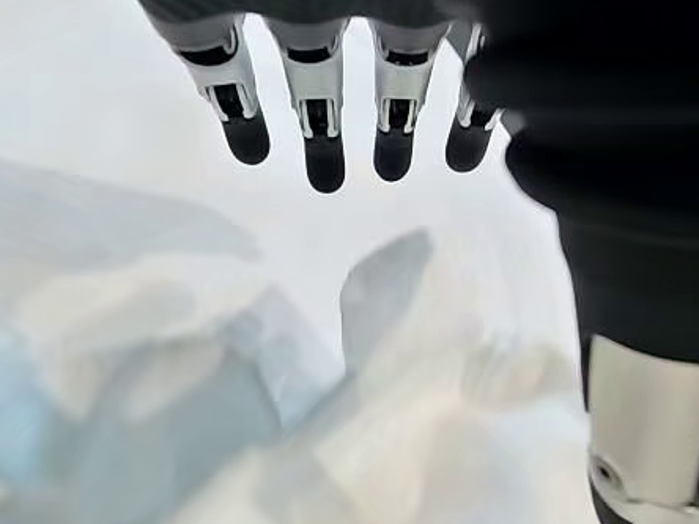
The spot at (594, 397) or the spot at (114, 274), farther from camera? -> spot at (114, 274)
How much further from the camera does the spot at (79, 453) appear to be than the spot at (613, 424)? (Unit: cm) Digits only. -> 14.3
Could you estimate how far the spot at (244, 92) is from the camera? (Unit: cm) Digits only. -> 15.1
